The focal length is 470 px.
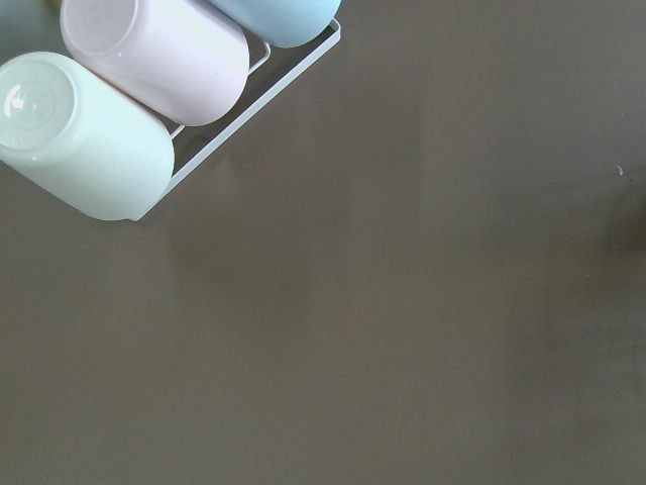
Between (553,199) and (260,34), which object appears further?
(553,199)

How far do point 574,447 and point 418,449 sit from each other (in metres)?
0.115

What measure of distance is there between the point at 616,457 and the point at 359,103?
33.3 centimetres

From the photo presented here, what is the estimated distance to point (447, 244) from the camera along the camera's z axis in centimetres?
36.8

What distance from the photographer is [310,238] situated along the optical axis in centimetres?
37.4

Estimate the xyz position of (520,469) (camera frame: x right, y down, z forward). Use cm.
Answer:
(14.6, 16.6, 34.6)

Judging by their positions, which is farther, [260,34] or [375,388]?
[375,388]

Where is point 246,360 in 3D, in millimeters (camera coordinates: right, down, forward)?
(-59, 89, 364)

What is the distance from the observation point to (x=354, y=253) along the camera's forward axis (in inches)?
14.59

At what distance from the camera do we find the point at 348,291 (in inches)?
14.46

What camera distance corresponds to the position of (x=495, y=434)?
350 millimetres

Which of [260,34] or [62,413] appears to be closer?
[260,34]

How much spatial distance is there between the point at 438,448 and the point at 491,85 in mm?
288

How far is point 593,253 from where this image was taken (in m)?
0.363

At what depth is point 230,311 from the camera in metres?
0.369

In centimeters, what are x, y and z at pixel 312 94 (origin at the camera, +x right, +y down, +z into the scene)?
(-0.9, -12.4, 38.8)

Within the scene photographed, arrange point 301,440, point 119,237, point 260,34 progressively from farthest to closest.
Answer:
point 119,237
point 301,440
point 260,34

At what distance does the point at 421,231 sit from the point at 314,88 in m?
0.147

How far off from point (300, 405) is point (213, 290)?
0.367 feet

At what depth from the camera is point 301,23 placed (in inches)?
11.34

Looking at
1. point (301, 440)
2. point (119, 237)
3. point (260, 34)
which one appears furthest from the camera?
point (119, 237)

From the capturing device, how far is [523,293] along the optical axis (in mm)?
361

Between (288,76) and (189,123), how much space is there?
11.3cm
